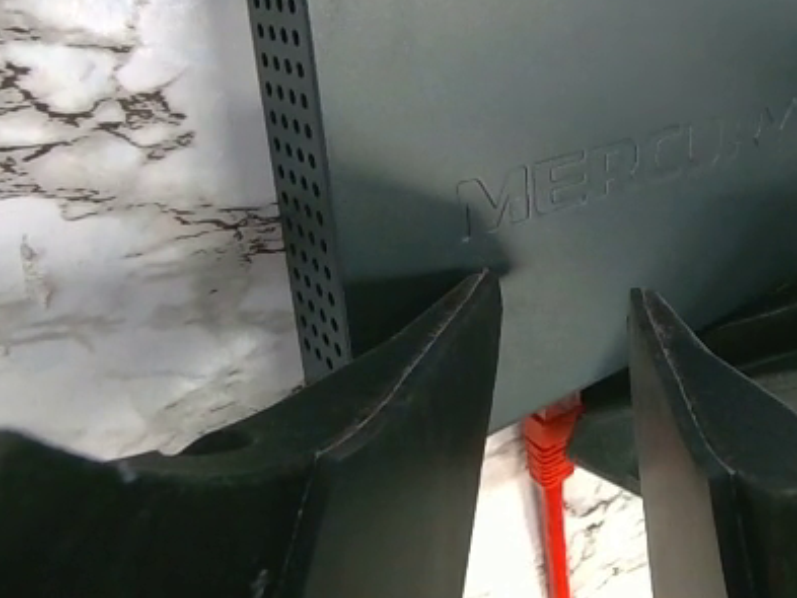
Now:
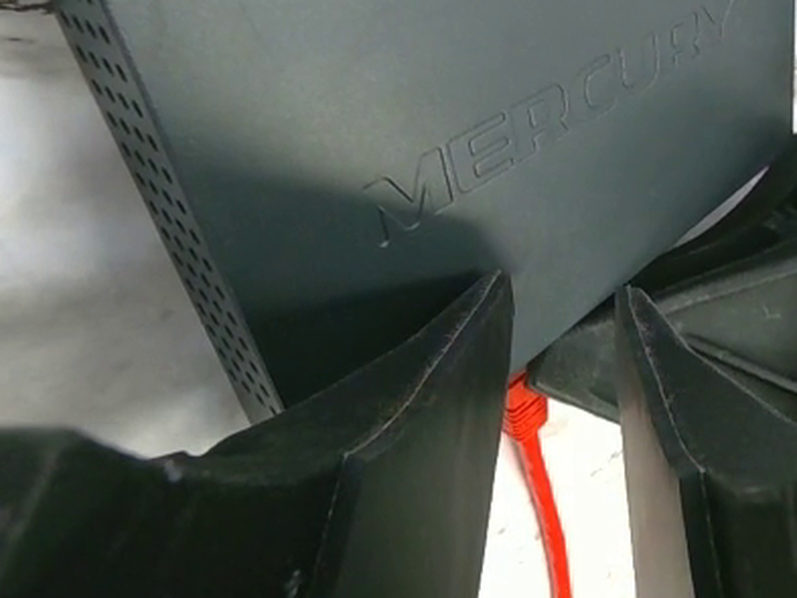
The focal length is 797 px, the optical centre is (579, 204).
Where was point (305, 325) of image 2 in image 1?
moved
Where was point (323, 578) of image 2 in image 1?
on the gripper
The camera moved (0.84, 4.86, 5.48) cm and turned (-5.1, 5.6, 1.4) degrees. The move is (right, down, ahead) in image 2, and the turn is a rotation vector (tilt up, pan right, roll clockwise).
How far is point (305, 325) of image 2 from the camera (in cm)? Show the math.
Match in image 1: it moved, so can't triangulate
Depth by eye ≈ 12.2 cm
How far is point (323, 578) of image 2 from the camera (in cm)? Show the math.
Match in image 1: it moves with the camera, so can't triangulate
Depth by eye ≈ 6.2 cm
